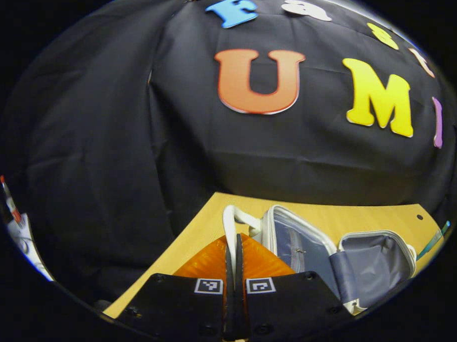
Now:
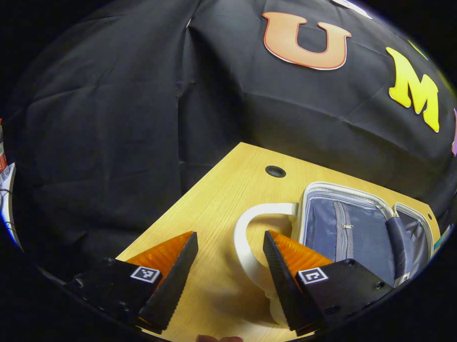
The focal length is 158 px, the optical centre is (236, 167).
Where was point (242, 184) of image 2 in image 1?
[213, 234]
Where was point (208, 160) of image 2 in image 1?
[190, 208]
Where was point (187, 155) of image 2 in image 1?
[173, 205]
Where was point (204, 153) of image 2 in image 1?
[186, 202]
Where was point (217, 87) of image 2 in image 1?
[185, 146]
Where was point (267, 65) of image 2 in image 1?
[225, 119]
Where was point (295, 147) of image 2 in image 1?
[262, 190]
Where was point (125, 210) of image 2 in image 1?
[128, 253]
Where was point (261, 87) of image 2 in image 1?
[223, 143]
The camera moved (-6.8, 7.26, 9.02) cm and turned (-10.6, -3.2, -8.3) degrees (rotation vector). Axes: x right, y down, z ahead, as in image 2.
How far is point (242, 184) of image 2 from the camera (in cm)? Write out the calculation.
Match in image 1: (213, 234)
Lens distortion: too large to triangulate
Depth ≈ 29.2 cm
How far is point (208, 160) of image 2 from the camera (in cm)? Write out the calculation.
Match in image 1: (190, 208)
Lens distortion: too large to triangulate
Depth ≈ 53.7 cm
